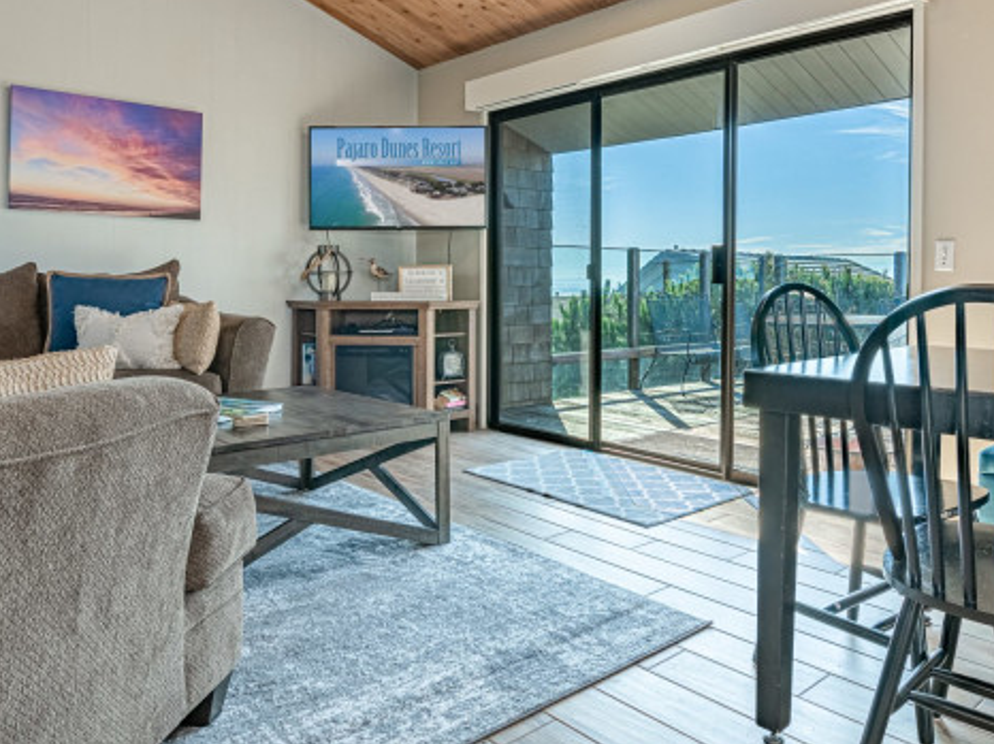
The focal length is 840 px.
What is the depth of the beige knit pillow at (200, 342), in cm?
393.8
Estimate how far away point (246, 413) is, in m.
2.594
